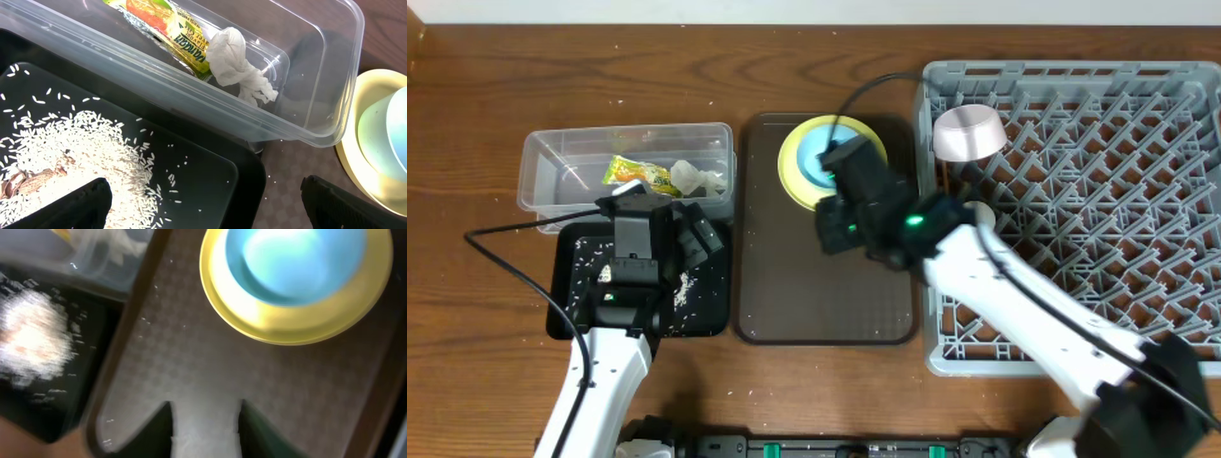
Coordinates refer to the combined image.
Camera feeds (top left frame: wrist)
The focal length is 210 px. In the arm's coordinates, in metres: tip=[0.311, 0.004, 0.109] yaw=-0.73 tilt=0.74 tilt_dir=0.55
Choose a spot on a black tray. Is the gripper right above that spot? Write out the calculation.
Black tray: at (210, 184)
Where the gripper would land: (173, 176)
Error right in the image ≈ 0.038 m
Error up in the image ≈ -0.008 m
Image right, in the arm's axes = (cos(yaw), sin(yaw)) = (cos(-0.73), sin(-0.73)) = (0.745, -0.667)
Image up, in the arm's axes = (-sin(yaw), cos(yaw)) = (0.667, 0.745)
Move = error right × image right + error up × image up = 0.038 × (0.745, -0.667) + (-0.008) × (0.667, 0.745) = (0.023, -0.031) m
New position = tip + move = (0.311, 0.004) + (0.023, -0.031) = (0.334, -0.027) m
Distance to move = √(0.023² + (-0.031)²) = 0.039 m
Lined up (within 0.02 m)? 0.039 ≥ 0.02, so no
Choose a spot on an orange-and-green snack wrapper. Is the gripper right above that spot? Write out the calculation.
Orange-and-green snack wrapper: at (171, 32)
Where the gripper would land: (173, 176)
Error right in the image ≈ -0.010 m
Error up in the image ≈ 0.155 m
Image right, in the arm's axes = (cos(yaw), sin(yaw)) = (cos(-0.73), sin(-0.73)) = (0.745, -0.667)
Image up, in the arm's axes = (-sin(yaw), cos(yaw)) = (0.667, 0.745)
Move = error right × image right + error up × image up = -0.010 × (0.745, -0.667) + 0.155 × (0.667, 0.745) = (0.096, 0.122) m
New position = tip + move = (0.311, 0.004) + (0.096, 0.122) = (0.407, 0.126) m
Distance to move = √(0.096² + 0.122²) = 0.155 m
Lined up (within 0.02 m)? 0.155 ≥ 0.02, so no
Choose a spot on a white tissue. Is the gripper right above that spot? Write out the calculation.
White tissue: at (238, 60)
Where the gripper would land: (173, 176)
Error right in the image ≈ 0.052 m
Error up in the image ≈ 0.108 m
Image right, in the arm's axes = (cos(yaw), sin(yaw)) = (cos(-0.73), sin(-0.73)) = (0.745, -0.667)
Image up, in the arm's axes = (-sin(yaw), cos(yaw)) = (0.667, 0.745)
Move = error right × image right + error up × image up = 0.052 × (0.745, -0.667) + 0.108 × (0.667, 0.745) = (0.111, 0.046) m
New position = tip + move = (0.311, 0.004) + (0.111, 0.046) = (0.422, 0.050) m
Distance to move = √(0.111² + 0.046²) = 0.120 m
Lined up (within 0.02 m)? 0.120 ≥ 0.02, so no
